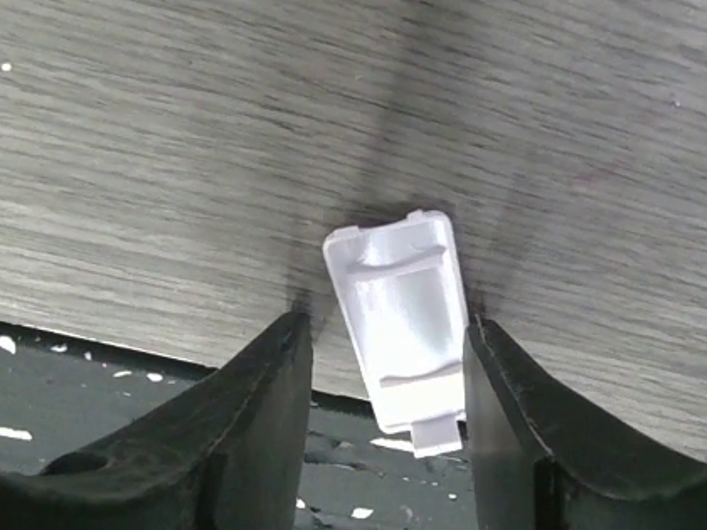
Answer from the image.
[INFO] estimated width of the small white battery cover: 2.4 centimetres
[INFO] the small white battery cover distance from lens: 14.4 centimetres
